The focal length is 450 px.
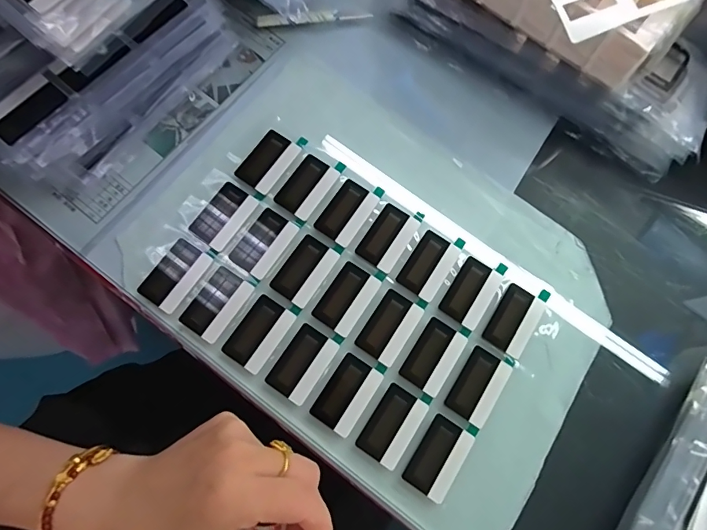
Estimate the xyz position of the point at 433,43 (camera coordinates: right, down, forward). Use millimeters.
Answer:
(77, -211, 426)

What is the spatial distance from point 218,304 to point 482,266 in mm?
217

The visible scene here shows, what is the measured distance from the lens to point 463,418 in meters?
0.339

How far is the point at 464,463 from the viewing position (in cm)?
33.6

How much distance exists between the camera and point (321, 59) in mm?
412

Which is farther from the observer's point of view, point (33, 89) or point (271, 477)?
point (33, 89)

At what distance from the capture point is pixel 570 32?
32.0 cm

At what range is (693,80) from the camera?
0.384 m

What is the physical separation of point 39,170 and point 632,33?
0.458 metres

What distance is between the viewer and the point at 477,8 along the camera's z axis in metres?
0.400

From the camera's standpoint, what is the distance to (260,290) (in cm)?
35.5

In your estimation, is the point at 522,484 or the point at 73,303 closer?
the point at 522,484

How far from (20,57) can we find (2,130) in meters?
0.054

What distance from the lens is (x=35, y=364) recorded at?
1031mm

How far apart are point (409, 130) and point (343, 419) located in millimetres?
259

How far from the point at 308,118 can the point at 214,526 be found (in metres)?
0.316

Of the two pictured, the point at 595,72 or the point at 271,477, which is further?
the point at 595,72

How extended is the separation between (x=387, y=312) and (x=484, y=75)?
9.82 inches

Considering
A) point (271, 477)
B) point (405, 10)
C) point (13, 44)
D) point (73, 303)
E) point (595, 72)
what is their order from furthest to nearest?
point (73, 303)
point (405, 10)
point (595, 72)
point (13, 44)
point (271, 477)

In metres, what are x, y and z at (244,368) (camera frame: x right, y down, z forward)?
(-0.083, 0.079, 0.340)

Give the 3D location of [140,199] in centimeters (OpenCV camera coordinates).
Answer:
(-17.8, -5.5, 37.4)

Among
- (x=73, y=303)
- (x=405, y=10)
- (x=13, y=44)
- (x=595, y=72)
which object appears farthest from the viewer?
(x=73, y=303)

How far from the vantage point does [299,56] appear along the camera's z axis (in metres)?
0.416
